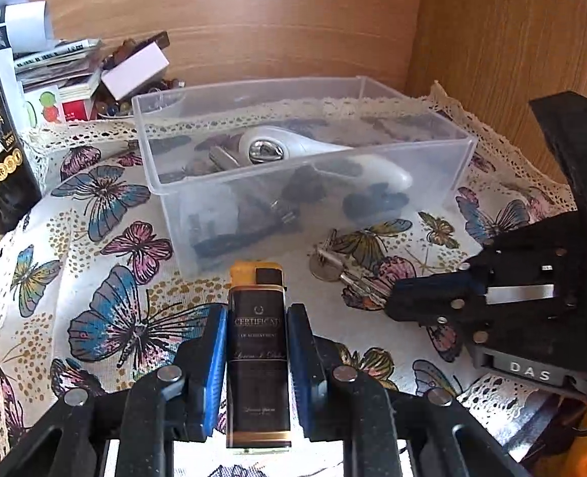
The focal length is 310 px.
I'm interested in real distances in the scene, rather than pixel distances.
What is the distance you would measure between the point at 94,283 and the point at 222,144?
0.201m

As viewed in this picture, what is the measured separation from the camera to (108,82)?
25.6 centimetres

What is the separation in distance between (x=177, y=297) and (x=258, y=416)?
0.329ft

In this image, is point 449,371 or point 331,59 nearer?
point 449,371

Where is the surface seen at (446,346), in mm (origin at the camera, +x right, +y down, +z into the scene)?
(95, 65, 166)

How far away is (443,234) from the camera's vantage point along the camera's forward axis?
246mm

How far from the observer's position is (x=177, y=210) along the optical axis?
142mm

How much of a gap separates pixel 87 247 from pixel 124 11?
0.984 feet

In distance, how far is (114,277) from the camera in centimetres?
17.3

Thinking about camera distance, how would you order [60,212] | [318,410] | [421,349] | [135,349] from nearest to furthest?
[318,410], [135,349], [421,349], [60,212]

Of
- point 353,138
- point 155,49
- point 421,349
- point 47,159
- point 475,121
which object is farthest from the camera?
point 475,121

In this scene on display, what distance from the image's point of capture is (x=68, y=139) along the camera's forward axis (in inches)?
9.51

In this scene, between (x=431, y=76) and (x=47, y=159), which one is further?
(x=431, y=76)

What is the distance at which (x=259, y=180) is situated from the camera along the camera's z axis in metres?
0.154

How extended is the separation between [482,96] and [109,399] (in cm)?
52.9

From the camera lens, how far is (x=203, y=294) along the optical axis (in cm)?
17.5

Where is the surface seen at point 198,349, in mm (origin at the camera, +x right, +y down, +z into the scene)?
(-28, 34, 88)

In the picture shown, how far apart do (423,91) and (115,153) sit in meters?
0.500

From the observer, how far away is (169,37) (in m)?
0.315

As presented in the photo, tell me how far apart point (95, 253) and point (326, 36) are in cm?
43.0

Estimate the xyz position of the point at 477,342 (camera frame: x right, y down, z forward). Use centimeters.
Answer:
(8.2, 4.5, 11.5)

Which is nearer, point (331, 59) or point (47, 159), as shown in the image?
point (47, 159)

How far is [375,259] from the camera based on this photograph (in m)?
0.216
